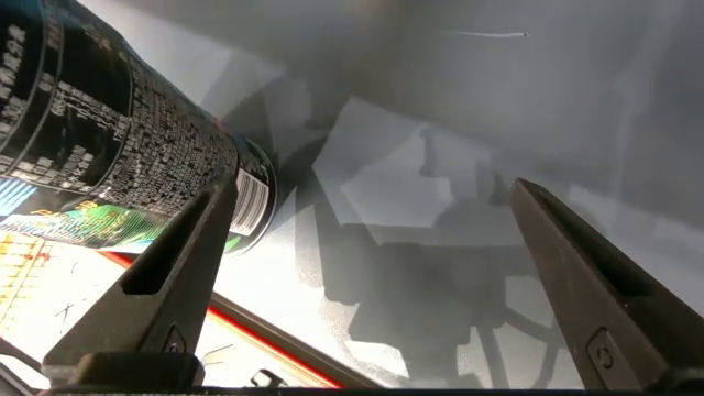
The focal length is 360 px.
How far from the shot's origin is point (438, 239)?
0.17 m

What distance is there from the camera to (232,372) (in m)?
0.18

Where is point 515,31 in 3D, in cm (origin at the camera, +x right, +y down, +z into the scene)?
(9.1, -9.1, 19.3)

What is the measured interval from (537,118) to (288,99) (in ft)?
0.44

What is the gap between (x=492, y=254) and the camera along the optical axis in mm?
170

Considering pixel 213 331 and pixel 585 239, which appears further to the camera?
pixel 213 331

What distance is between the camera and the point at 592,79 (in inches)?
7.11

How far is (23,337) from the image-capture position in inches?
8.00

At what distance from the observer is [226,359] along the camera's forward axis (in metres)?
0.18

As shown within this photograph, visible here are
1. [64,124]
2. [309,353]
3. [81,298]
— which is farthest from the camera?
[81,298]

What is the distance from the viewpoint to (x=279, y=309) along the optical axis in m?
0.18

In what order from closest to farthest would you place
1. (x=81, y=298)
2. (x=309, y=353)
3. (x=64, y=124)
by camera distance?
1. (x=64, y=124)
2. (x=309, y=353)
3. (x=81, y=298)

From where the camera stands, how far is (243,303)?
185 millimetres

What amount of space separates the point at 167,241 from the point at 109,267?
14.6 centimetres

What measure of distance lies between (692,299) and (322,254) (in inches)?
6.52

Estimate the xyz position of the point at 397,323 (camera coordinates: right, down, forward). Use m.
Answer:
(0.023, 0.059, 0.168)

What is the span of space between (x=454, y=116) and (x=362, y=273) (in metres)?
0.10

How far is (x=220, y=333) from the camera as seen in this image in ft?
0.60

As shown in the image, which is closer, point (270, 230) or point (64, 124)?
point (64, 124)

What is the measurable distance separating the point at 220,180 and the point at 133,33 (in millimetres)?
192

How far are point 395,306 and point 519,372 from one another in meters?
0.06

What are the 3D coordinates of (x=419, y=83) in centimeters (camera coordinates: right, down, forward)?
(3.9, -6.3, 19.5)

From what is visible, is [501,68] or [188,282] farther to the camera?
[501,68]
